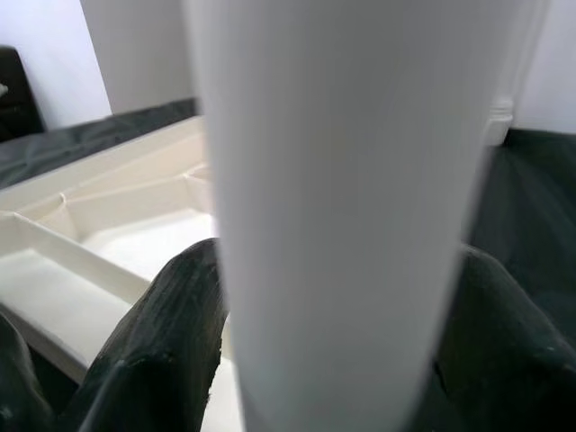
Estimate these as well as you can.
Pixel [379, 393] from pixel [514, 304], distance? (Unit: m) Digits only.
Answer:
0.028
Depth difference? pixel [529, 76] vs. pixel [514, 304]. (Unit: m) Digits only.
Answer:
0.395
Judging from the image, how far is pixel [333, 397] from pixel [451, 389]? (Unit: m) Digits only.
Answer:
0.023
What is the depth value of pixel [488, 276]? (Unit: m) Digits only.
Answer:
0.062
